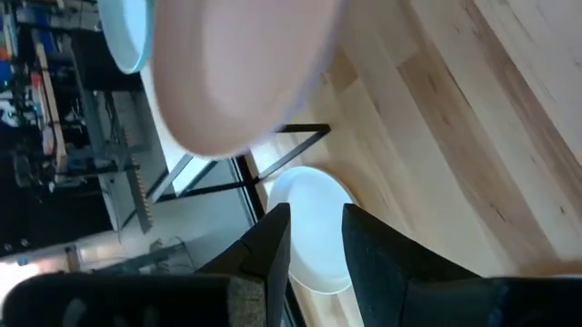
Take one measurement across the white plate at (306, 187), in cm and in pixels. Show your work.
Physical size ≈ 18.6 cm
Opposite edges: (307, 287), (312, 168)
Size in the image = √((312 - 307)² + (287 - 168)²) = 119 px
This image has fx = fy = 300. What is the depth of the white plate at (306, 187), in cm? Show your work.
Distance = focal length × physical size / size in the image = 300 × 18.6 / 119 = 46.9 cm
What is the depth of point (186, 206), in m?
2.873
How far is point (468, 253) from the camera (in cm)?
29.5
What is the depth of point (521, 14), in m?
0.243
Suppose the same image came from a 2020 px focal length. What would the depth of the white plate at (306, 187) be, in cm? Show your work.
Distance = focal length × physical size / size in the image = 2020 × 18.6 / 119 = 315.7 cm
